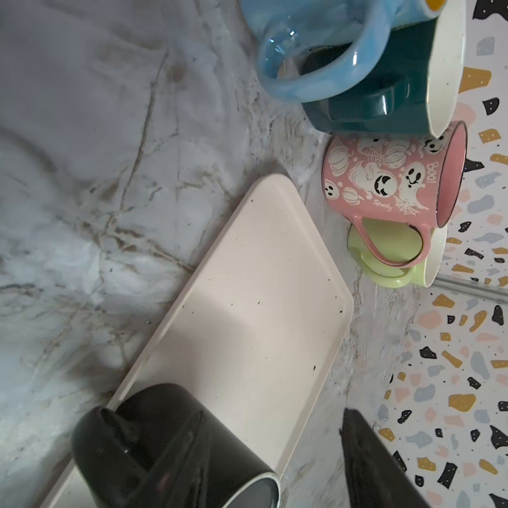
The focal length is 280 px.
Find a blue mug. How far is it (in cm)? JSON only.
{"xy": [293, 27], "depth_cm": 17.4}
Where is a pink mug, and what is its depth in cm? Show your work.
Position in the image: (389, 177)
Opposite edges: (330, 206), (459, 191)
Size in pixels = sqrt((459 - 330)^2 + (206 - 191)^2) = 130 px
Physical size ≈ 13.1 cm
Distance = focal length * physical size / size in pixels = 280 * 13.1 / 130 = 28.2 cm
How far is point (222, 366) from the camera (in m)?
0.26
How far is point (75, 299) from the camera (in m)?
0.16
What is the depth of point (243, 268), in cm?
24.7
